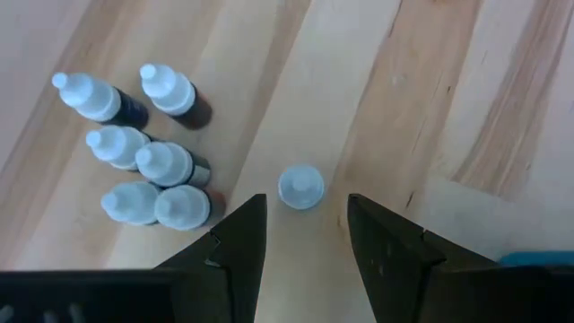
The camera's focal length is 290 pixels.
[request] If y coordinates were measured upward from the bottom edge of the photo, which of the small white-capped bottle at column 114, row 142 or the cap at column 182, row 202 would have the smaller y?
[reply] The cap.
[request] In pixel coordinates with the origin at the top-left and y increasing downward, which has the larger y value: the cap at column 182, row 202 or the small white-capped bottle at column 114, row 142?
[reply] The cap.
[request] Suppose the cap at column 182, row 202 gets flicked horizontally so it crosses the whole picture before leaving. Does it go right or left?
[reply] Right.
